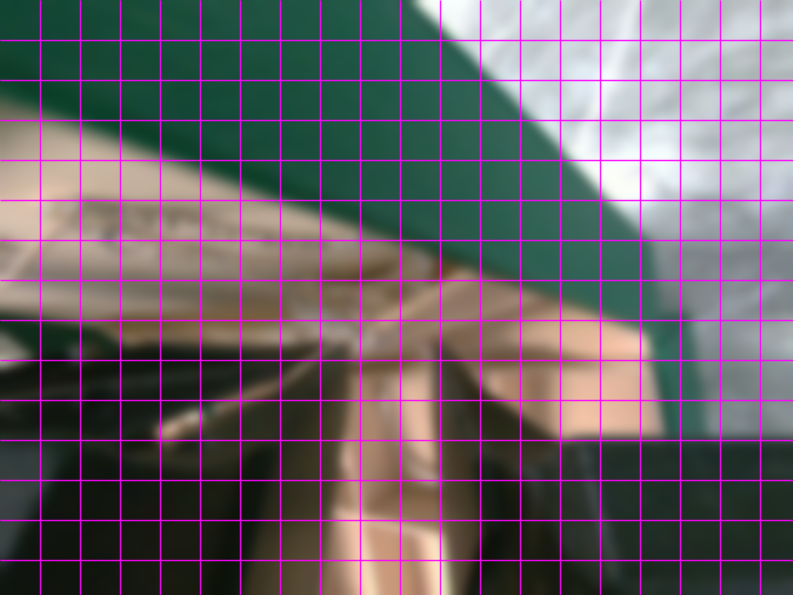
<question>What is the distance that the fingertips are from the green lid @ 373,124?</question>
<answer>about 10.9 cm</answer>
